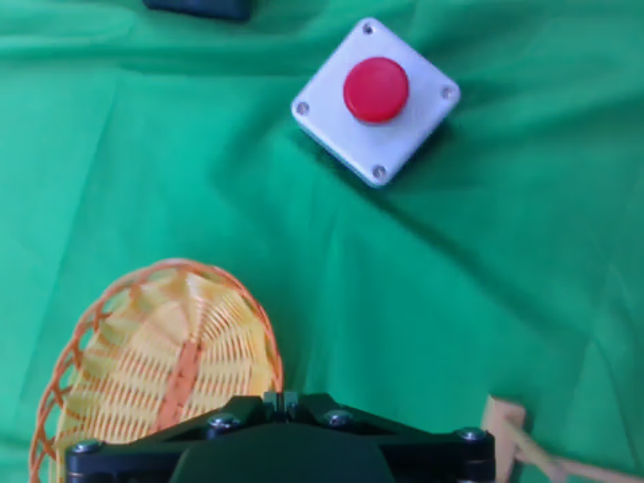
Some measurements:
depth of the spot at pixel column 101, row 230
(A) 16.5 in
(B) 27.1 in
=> A
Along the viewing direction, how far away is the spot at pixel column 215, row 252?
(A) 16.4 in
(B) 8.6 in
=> A
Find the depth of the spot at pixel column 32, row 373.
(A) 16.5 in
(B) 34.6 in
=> A
